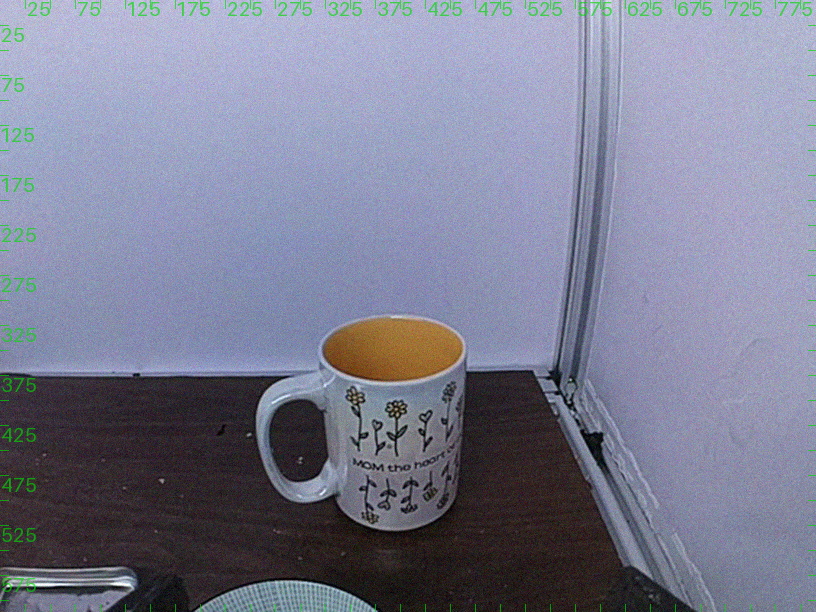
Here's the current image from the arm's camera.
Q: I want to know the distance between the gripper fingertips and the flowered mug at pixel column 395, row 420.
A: Roughly 16.7 cm.
